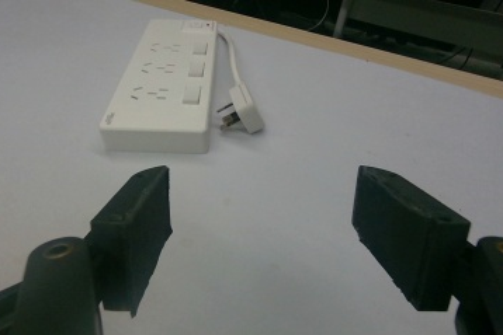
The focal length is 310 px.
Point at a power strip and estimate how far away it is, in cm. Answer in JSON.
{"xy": [156, 115], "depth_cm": 25.2}
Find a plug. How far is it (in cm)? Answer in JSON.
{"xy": [246, 115], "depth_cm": 25.7}
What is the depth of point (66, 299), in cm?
5.2
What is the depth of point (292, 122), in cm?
29.0
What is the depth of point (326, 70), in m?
0.36
